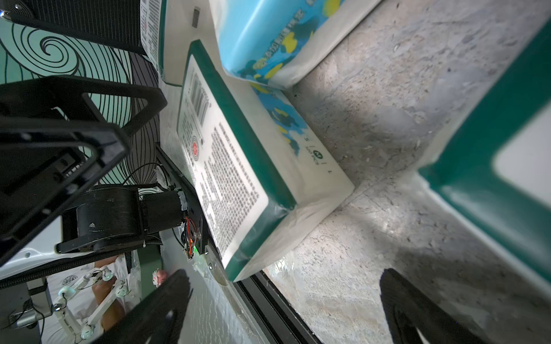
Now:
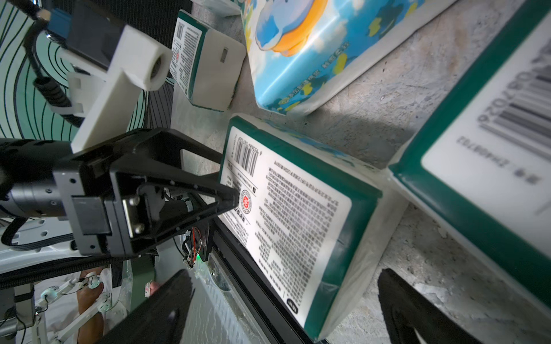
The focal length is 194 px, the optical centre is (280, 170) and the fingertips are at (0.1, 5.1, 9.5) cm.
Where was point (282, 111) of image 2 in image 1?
[262, 79]
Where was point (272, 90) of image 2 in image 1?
[241, 48]
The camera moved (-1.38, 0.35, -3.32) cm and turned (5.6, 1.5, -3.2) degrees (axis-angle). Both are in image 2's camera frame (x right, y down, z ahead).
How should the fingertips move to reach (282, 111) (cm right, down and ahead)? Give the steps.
In image 1: (262, 79)
Lens distortion: small
Without the rotation = (262, 79) rotated by (-5.6, -1.5, 3.2) degrees = (262, 100)
Disparity in x = 262 - 282 = -20 px
Pixels from centre = 262 - 280 = -18 px
Depth = (focal length · move right - pixels from centre · move ahead) / disparity = (194 · (-1.38) - (-18) · (-3.32)) / (-20) = (-267.72 - 59.76) / (-20) = -327.48 / (-20) = 16.4 cm
Right of the camera ≈ 0.2 cm
Down from the camera ≈ -4.6 cm
Offset = (right, down, depth) - fingertips = (0.2, -4.6, 16.4) - (0.1, 5.1, 9.5) = (0.1, -9.7, 6.9) cm
Would closing now pinch that exact spot? no
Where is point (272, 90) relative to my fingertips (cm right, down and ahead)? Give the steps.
In image 1: (241, 48)
Lens distortion: small
Without the rotation = (241, 48) rotated by (-5.6, -1.5, 3.2) degrees = (244, 70)
Disparity in x = 244 - 272 = -28 px
Pixels from centre = 244 - 280 = -36 px
Depth = (focal length · move right - pixels from centre · move ahead) / disparity = (194 · (-1.38) - (-36) · (-3.32)) / (-28) = (-267.72 - 119.52) / (-28) = -387.24 / (-28) = 13.8 cm
Right of the camera ≈ -0.6 cm
Down from the camera ≈ -5.3 cm
Offset = (right, down, depth) - fingertips = (-0.6, -5.3, 13.8) - (0.1, 5.1, 9.5) = (-0.7, -10.4, 4.3) cm
Would closing now pinch that exact spot? no
